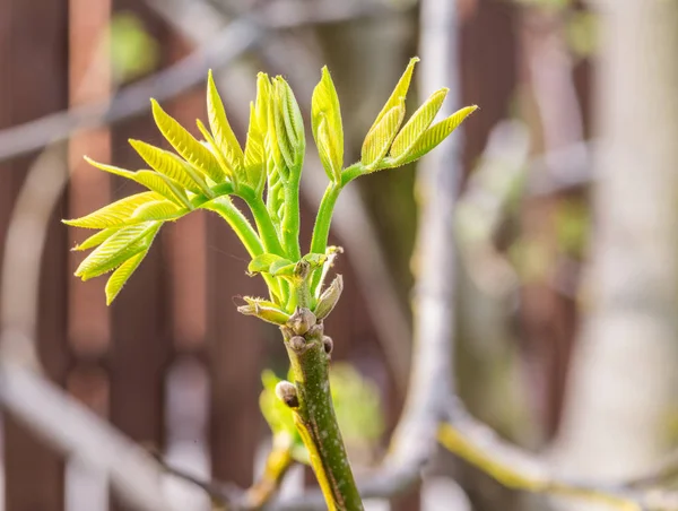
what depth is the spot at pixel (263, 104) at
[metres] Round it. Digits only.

0.30

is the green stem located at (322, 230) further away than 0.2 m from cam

Yes.

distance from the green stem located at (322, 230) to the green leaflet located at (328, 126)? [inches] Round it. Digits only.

1

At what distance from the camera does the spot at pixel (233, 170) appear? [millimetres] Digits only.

281

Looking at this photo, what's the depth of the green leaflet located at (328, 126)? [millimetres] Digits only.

283

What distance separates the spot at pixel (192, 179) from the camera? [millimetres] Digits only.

273

